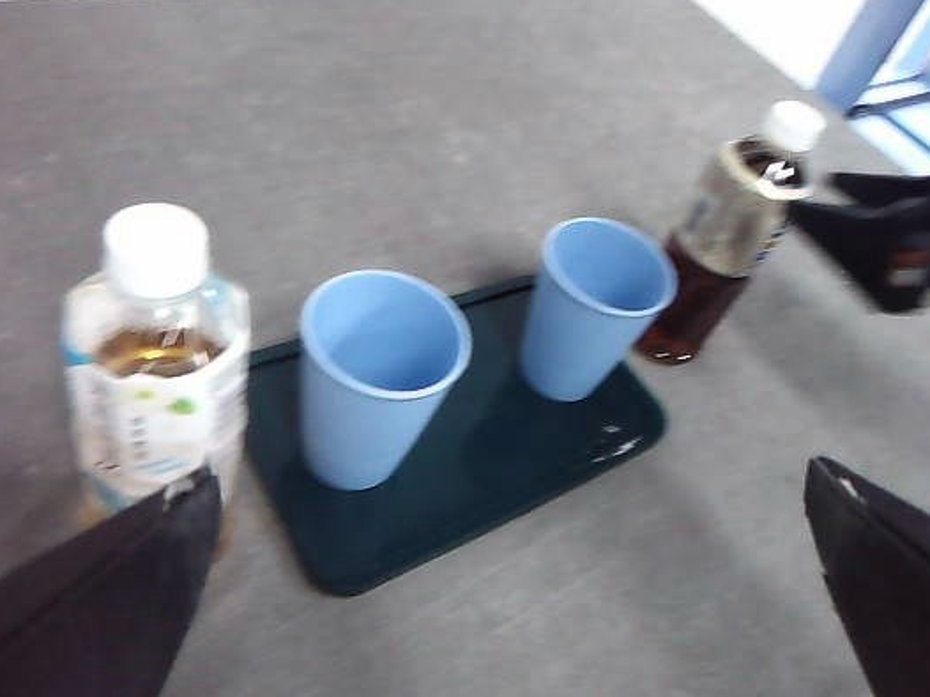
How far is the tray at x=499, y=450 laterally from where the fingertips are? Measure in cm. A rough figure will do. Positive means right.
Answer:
-1
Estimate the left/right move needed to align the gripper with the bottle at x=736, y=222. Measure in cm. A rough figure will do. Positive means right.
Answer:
+14
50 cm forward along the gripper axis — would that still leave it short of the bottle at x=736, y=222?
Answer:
No
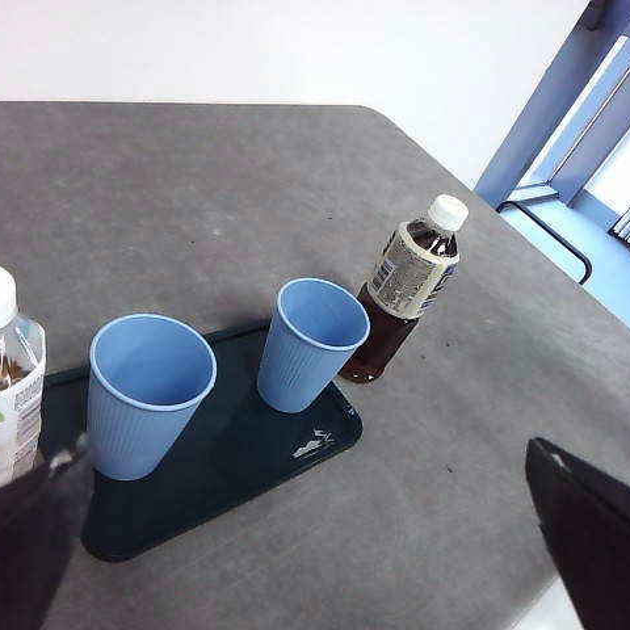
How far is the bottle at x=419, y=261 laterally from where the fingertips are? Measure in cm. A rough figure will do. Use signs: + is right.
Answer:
+9
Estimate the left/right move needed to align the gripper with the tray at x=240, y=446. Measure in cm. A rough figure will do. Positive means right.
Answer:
-6
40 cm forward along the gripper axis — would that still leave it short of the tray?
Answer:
No
